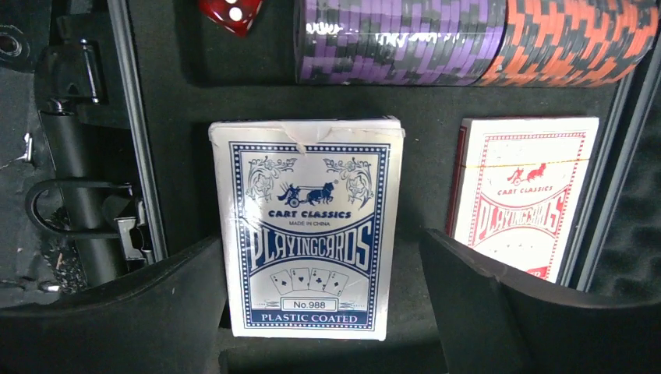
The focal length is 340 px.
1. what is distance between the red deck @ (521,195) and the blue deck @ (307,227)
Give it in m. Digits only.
0.100
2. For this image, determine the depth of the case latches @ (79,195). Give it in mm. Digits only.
148
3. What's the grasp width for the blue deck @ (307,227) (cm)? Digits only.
6.2
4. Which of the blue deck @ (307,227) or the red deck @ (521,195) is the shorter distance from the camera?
blue deck
